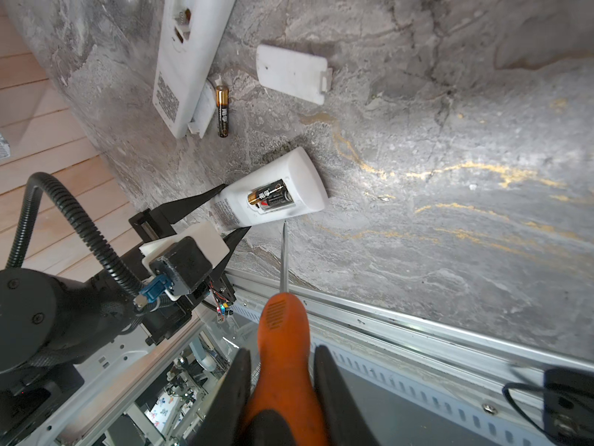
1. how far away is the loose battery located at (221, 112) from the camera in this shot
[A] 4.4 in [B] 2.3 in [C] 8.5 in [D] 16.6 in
C
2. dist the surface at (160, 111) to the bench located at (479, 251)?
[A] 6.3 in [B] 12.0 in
B
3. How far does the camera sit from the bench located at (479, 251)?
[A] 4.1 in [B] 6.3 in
B
